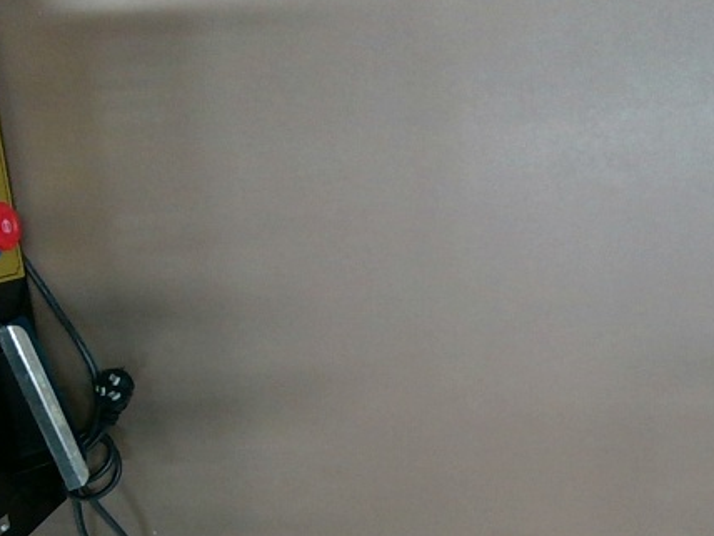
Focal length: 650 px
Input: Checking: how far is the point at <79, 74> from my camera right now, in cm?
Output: 60.0 cm
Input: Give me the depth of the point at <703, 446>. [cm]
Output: 60.7 cm
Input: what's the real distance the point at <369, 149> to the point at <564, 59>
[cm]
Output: 18.9 cm
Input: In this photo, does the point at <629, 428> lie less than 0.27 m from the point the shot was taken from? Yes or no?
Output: No
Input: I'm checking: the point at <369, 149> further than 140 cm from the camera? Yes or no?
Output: No
